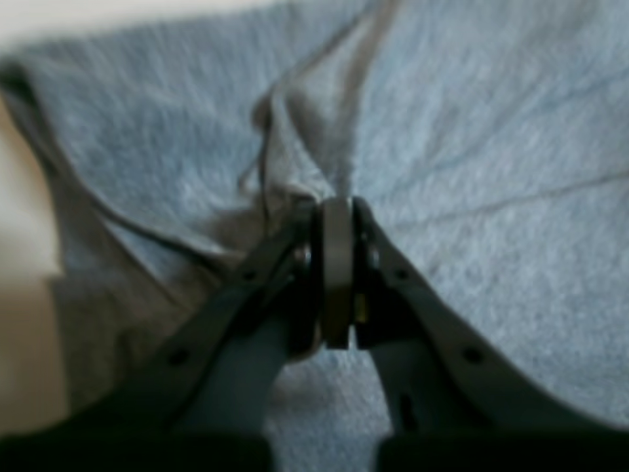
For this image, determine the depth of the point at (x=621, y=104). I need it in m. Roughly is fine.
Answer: Approximately 0.16 m.
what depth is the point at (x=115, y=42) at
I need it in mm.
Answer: Approximately 139 mm.
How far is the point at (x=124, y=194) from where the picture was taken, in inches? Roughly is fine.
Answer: Approximately 5 in.
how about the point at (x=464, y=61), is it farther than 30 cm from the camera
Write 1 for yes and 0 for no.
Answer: 0
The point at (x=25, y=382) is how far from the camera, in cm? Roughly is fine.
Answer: Approximately 14 cm.
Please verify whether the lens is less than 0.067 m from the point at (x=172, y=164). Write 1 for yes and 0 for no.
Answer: 0
